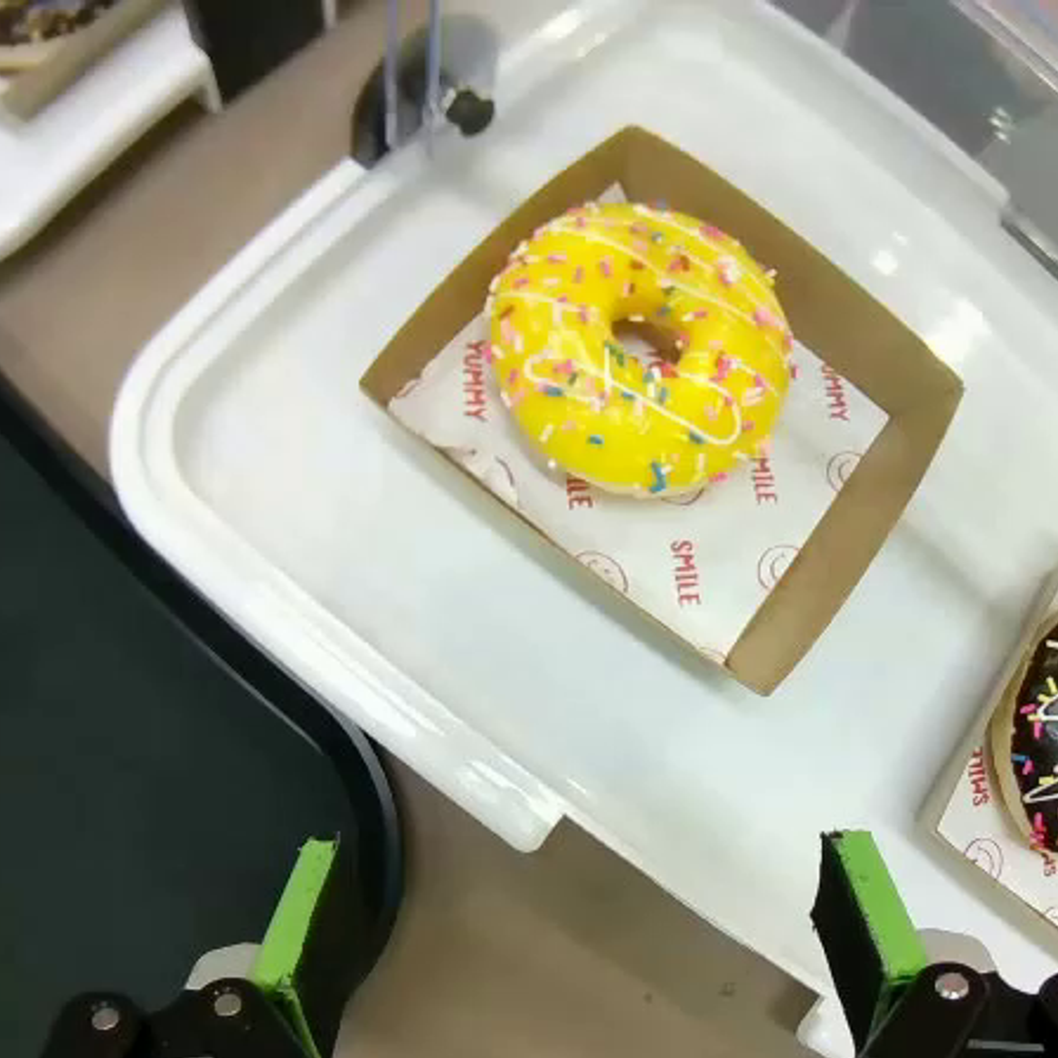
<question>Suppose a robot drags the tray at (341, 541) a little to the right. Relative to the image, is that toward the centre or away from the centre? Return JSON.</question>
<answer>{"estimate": "toward the centre"}</answer>
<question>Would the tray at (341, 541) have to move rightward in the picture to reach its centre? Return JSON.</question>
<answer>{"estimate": "yes"}</answer>
